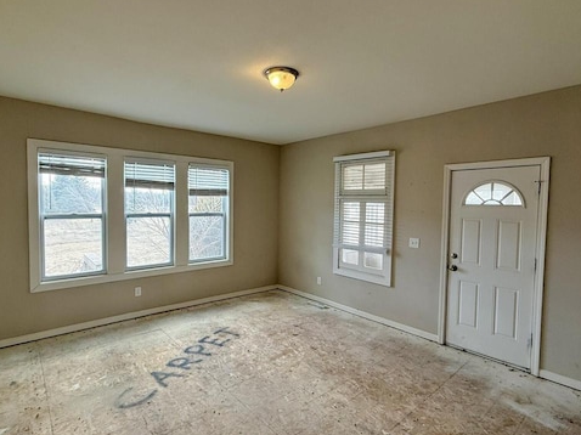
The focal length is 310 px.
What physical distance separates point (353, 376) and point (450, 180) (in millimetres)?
2378

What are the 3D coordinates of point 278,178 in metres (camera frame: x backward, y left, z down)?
(-5.84, 0.22, -0.73)

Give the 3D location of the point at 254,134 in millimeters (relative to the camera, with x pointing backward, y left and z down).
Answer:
(-4973, 567, -1316)

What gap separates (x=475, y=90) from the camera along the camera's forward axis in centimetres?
298

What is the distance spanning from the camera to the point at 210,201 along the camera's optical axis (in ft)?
16.6

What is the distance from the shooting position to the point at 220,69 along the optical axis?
2580 mm

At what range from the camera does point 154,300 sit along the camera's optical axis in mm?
4461

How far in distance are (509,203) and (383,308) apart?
1.99 metres

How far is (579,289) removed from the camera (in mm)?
2813

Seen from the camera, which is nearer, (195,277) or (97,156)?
(97,156)

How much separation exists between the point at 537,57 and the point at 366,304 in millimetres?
3318

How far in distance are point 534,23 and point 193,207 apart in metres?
4.29

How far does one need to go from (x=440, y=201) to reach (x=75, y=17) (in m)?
3.70

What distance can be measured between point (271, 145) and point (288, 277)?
243 cm

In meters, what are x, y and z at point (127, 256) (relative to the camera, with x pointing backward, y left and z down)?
(-4.22, 2.20, 0.53)

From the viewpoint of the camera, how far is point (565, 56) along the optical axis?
2284 mm

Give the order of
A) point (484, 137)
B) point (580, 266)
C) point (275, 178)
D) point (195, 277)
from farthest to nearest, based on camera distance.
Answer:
1. point (275, 178)
2. point (195, 277)
3. point (484, 137)
4. point (580, 266)

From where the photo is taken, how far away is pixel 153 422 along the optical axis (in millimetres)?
2262

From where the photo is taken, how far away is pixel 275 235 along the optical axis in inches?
232

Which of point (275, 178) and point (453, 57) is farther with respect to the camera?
point (275, 178)

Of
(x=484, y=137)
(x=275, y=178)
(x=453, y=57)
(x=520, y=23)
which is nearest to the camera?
(x=520, y=23)

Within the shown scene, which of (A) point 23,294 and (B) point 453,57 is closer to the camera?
(B) point 453,57

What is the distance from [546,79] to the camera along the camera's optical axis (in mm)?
2699
